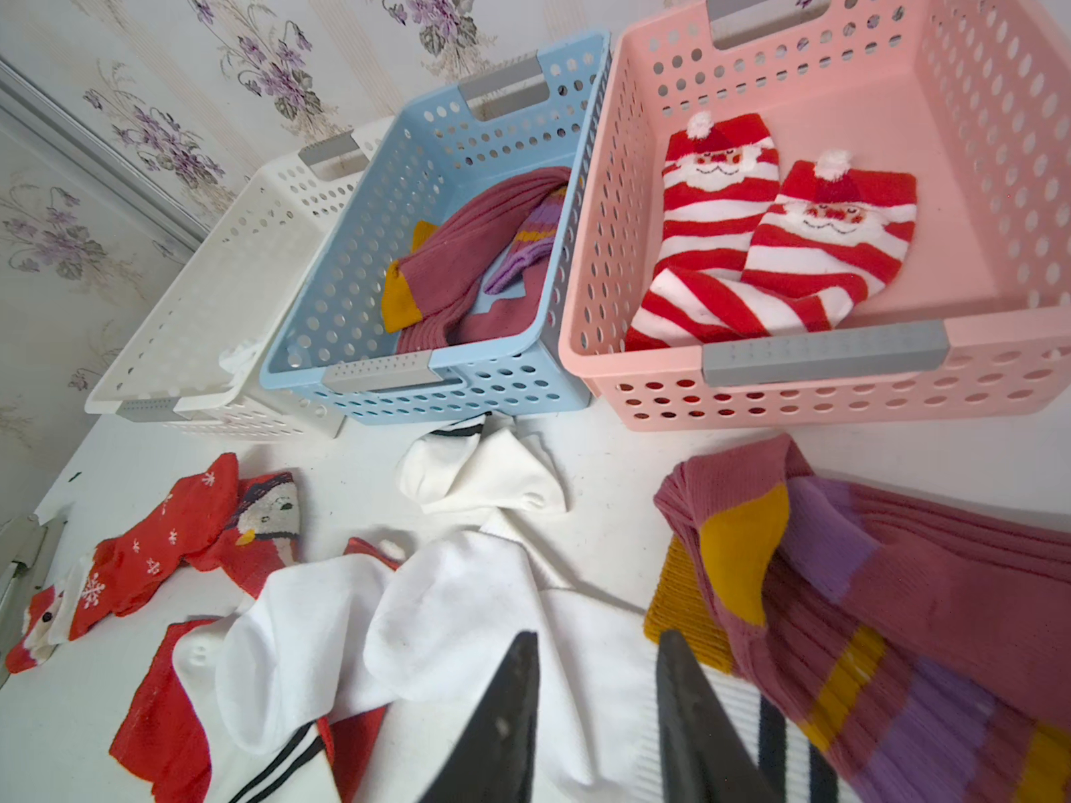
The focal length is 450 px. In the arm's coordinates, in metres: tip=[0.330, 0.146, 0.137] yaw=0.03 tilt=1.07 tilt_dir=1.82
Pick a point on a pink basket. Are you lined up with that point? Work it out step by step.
Pink basket: at (1051, 260)
Where the gripper would land if lowered straight down: (699, 685)
Gap right in the picture ≈ 0.172 m
Gap up in the picture ≈ 0.143 m
Picture right, in the arm's axes = (cos(yaw), sin(yaw)) = (cos(0.03), sin(0.03)) = (1.000, 0.030)
Picture up, in the arm's axes = (-sin(yaw), cos(yaw)) = (-0.030, 1.000)
Move = gap right * picture right + gap up * picture up = 0.172 * (1.000, 0.030) + 0.143 * (-0.030, 1.000) = (0.168, 0.148) m
Goal = tip + move = (0.330, 0.146) + (0.168, 0.148) = (0.498, 0.294) m
Distance to move = sqrt(0.168^2 + 0.148^2) = 0.224 m
Lined up (within 0.02 m)? 0.224 >= 0.02, so no
